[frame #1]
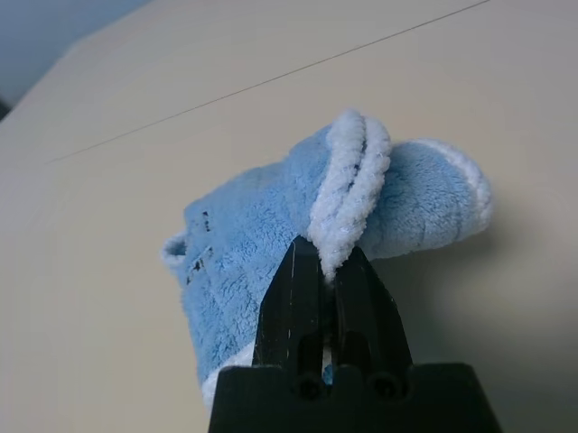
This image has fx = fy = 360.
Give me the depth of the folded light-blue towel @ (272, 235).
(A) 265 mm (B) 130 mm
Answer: (B) 130 mm
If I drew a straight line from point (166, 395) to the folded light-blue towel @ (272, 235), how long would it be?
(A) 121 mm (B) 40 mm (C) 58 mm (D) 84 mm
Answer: (A) 121 mm
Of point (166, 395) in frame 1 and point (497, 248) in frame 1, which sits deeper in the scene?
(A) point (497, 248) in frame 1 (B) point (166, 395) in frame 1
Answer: (B) point (166, 395) in frame 1
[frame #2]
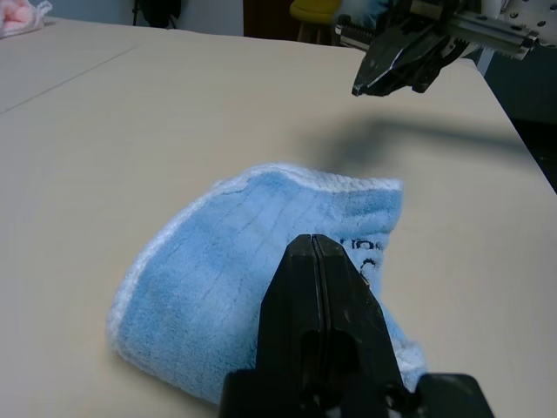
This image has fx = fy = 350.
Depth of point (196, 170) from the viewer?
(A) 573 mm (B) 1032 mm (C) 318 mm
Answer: (C) 318 mm
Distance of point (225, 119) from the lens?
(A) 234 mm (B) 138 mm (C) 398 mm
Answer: (C) 398 mm
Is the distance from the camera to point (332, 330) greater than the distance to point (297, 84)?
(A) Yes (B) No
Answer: (B) No
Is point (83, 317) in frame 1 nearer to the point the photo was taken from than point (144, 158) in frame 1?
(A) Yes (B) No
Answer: (A) Yes
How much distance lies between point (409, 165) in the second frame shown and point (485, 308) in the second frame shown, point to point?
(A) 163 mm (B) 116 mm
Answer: (A) 163 mm
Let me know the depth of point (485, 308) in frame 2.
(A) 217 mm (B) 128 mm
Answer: (A) 217 mm
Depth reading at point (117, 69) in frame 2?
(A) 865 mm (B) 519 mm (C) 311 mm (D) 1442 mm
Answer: (B) 519 mm
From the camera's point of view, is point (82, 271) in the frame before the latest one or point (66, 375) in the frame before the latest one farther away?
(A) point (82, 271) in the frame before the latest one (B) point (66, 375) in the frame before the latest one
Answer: (A) point (82, 271) in the frame before the latest one
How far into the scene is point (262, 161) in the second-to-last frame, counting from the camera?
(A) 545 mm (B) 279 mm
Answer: (B) 279 mm
